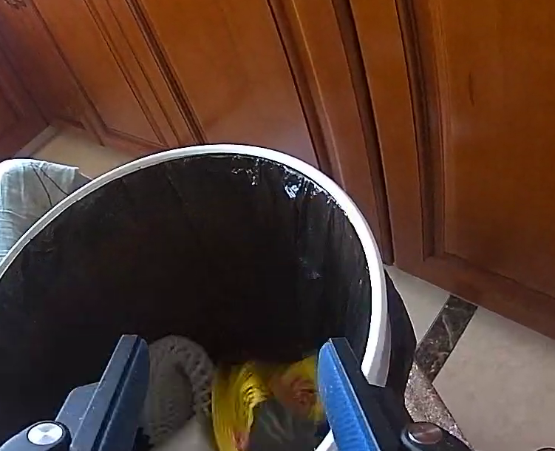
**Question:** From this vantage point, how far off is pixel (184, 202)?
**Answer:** 24.5 cm

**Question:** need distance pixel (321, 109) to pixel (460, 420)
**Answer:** 43.9 cm

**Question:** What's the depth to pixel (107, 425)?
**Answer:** 7.9 cm

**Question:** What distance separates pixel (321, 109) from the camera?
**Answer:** 53.7 cm

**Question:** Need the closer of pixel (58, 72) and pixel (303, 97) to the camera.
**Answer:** pixel (303, 97)

